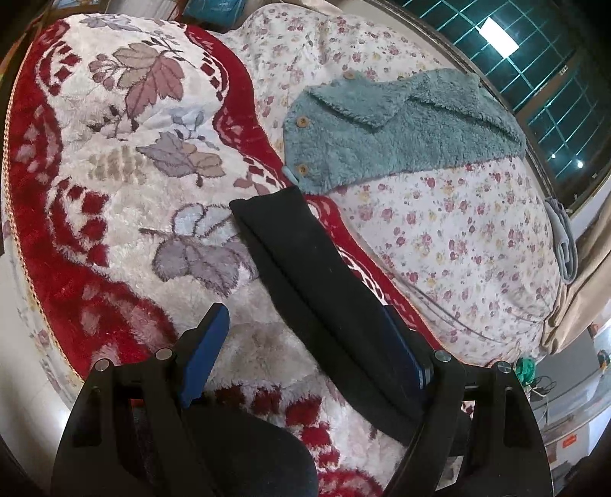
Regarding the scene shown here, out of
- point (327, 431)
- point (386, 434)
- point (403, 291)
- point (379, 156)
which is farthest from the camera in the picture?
point (403, 291)

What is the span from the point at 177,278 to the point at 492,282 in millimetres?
749

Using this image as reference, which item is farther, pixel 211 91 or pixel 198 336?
pixel 211 91

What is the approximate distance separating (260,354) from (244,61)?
26.62 inches

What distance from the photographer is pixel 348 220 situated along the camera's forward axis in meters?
0.505

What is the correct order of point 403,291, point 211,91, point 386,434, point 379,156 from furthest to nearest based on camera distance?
point 403,291 > point 379,156 > point 211,91 > point 386,434

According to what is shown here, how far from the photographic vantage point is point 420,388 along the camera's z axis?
63 mm

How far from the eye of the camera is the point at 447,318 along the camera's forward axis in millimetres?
505

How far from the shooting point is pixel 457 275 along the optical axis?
499 mm

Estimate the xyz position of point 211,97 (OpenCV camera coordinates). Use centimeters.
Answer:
(-16.5, -27.8, 34.0)

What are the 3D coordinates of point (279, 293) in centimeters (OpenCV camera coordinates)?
(-2.2, 4.1, 21.9)

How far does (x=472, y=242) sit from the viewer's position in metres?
0.500

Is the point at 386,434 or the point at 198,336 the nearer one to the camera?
the point at 198,336

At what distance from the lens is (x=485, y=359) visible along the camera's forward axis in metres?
0.507

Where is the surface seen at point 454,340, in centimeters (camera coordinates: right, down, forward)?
(41.9, 24.8, 51.5)

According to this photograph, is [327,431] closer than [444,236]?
Yes

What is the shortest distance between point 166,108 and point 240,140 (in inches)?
7.05

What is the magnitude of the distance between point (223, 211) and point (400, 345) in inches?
9.07

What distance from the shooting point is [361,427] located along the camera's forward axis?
0.192 m

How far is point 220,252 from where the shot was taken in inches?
7.98

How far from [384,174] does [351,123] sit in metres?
0.139

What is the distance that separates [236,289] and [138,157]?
0.202 meters

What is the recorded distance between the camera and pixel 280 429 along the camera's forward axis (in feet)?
0.451
